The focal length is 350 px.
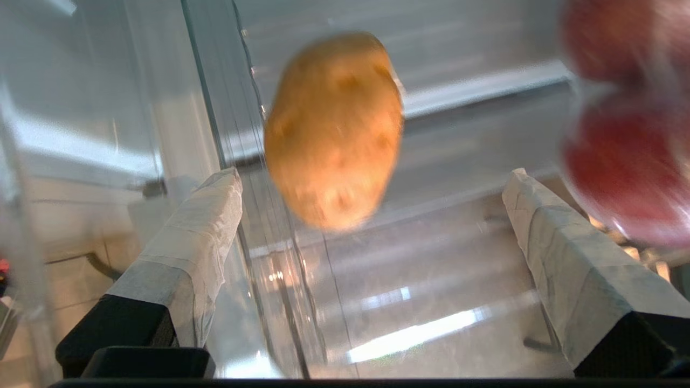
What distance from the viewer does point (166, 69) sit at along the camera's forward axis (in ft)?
0.465

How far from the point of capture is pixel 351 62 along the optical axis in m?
0.144

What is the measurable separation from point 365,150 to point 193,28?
0.088 m

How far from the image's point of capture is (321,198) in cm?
14.8

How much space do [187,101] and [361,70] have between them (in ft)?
0.240

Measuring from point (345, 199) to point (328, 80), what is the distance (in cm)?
5.0

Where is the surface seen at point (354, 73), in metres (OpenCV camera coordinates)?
(0.003, -0.050, 0.144)

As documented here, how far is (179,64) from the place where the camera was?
0.142 m

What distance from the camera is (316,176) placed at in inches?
5.67

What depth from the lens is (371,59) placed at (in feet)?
0.476

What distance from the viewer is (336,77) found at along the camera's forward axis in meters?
0.143

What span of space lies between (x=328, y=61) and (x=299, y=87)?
16mm

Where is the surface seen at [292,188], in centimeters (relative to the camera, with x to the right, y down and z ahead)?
(-2.4, -0.2, 15.0)

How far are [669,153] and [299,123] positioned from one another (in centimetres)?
14.6

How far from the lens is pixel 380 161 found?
14.6 centimetres

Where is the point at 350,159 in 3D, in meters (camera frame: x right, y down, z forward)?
(0.001, -0.014, 0.142)

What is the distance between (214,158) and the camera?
0.145 metres

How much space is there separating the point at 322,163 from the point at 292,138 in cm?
1.7
